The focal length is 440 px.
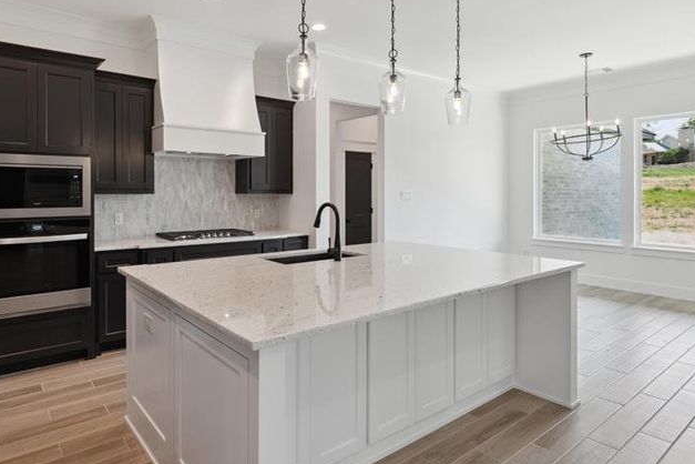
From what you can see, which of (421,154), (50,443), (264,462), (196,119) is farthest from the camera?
(421,154)

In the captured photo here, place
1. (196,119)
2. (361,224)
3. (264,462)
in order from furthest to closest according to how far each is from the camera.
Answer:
(361,224) > (196,119) > (264,462)

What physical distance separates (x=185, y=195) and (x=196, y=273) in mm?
2449

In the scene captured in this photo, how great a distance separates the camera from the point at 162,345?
206 cm

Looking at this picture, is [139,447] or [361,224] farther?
[361,224]

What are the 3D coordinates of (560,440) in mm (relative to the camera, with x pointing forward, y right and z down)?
(2596, 1114, 1095)

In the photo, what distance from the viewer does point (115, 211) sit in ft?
13.0

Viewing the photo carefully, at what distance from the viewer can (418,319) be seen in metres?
2.45

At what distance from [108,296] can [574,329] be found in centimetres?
340

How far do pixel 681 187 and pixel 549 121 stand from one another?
186 cm

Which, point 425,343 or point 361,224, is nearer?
point 425,343

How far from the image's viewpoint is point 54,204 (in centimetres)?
313

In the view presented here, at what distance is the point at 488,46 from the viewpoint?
4794mm

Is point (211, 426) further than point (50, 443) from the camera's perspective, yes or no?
No

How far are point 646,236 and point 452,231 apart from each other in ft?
8.06

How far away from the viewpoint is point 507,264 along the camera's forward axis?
2674 millimetres

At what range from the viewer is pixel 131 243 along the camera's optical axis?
3661mm

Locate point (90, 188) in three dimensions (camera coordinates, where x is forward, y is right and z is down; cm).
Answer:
(331, -207, -35)

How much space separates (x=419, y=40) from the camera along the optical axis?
4.54 metres

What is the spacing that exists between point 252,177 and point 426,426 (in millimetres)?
3046

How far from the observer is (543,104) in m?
7.09

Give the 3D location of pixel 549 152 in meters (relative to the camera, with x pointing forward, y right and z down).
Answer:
(7.24, 3.13, -1.28)

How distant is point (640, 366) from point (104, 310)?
421cm
